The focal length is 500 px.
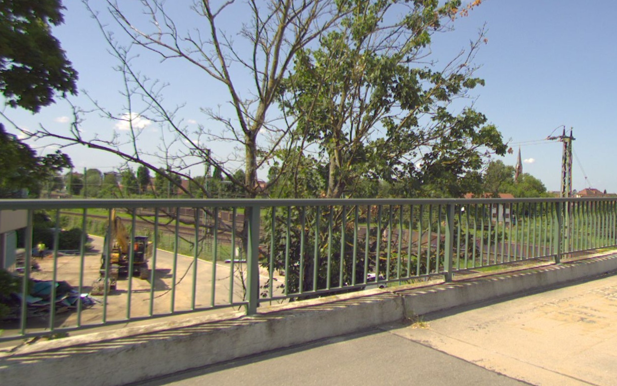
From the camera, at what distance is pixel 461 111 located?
29.6 feet

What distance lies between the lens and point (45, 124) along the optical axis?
8209 millimetres

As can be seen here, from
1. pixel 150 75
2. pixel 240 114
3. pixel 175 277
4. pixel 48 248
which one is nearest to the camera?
pixel 150 75

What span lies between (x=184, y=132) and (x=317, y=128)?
3816 mm

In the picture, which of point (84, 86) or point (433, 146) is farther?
point (433, 146)

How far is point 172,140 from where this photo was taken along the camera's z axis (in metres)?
9.08

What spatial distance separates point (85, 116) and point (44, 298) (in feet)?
95.5

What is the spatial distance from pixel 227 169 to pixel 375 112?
2700 mm

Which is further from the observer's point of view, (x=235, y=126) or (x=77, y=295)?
(x=77, y=295)

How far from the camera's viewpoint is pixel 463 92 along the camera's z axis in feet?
30.6

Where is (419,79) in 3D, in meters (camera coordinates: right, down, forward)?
(1.77, -1.74, 7.77)

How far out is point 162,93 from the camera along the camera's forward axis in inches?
276

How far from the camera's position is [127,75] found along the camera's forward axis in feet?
22.4

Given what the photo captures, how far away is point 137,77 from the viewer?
22.8ft

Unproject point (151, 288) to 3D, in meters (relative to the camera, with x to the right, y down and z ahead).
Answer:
(-12.07, 7.17, 40.43)

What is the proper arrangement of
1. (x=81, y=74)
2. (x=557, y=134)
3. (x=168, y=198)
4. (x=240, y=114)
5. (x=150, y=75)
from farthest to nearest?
(x=557, y=134) → (x=240, y=114) → (x=150, y=75) → (x=81, y=74) → (x=168, y=198)

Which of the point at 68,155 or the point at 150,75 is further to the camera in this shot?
the point at 68,155

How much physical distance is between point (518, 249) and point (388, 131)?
407cm

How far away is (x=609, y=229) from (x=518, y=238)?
8.60 ft

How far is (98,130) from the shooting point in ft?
27.9

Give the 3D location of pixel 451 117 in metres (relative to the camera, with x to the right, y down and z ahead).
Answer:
(2.59, -1.30, 8.71)

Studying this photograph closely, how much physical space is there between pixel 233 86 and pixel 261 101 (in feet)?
1.90

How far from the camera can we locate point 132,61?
279 inches
